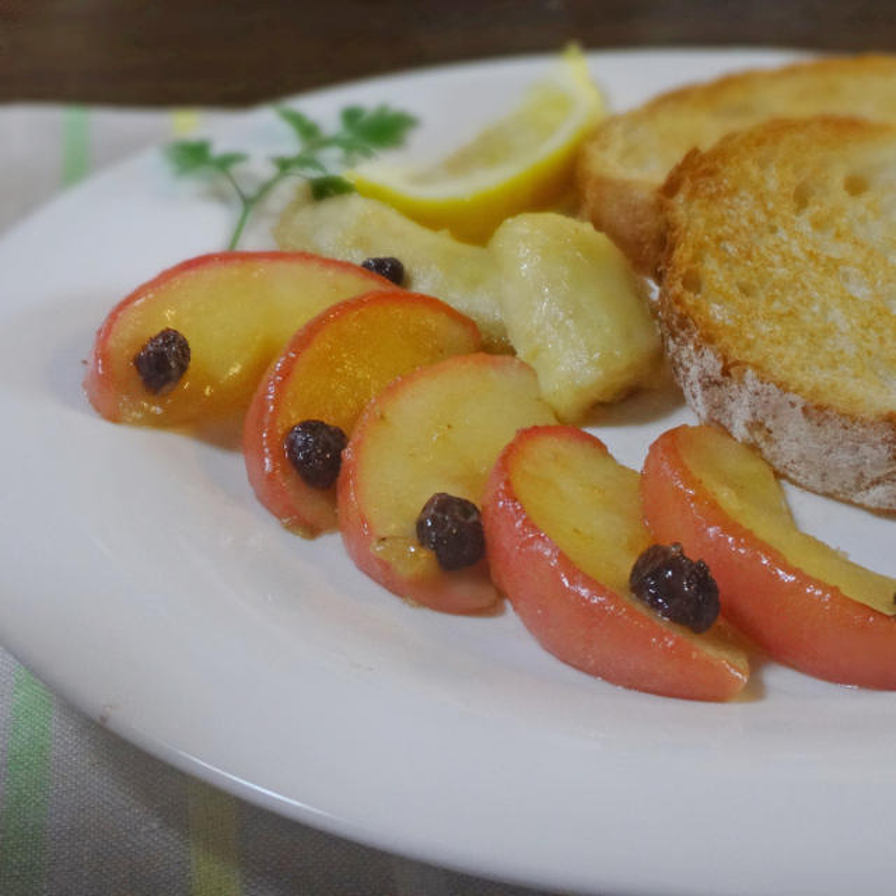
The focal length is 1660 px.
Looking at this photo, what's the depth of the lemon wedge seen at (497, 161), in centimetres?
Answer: Approximately 37.0 cm.
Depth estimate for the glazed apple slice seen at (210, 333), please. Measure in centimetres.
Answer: It's 30.3 cm away.
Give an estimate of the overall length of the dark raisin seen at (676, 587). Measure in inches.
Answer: Approximately 0.6 in.
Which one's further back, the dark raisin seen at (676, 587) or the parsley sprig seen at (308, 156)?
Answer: The parsley sprig, I'd say.
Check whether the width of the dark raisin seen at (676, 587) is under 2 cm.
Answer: yes
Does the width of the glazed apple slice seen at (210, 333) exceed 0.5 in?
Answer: yes
